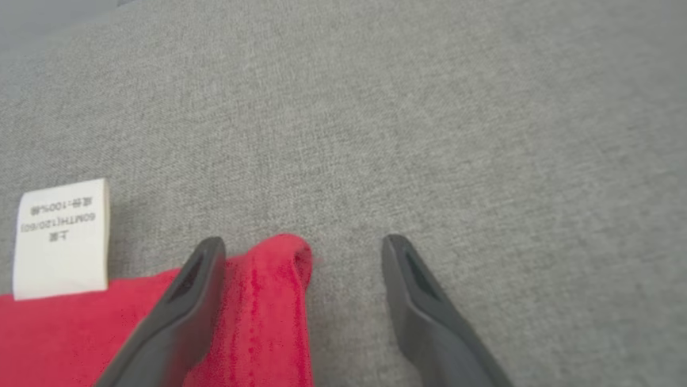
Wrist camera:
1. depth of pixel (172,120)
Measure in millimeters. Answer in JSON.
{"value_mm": 135}
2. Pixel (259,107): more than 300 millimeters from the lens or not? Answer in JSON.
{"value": false}
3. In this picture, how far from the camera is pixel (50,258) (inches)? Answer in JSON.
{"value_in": 3.7}
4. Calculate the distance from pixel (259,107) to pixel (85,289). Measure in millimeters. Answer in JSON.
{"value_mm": 76}
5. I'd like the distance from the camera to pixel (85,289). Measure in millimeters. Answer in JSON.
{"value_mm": 95}
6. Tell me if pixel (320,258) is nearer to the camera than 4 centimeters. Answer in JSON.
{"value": false}
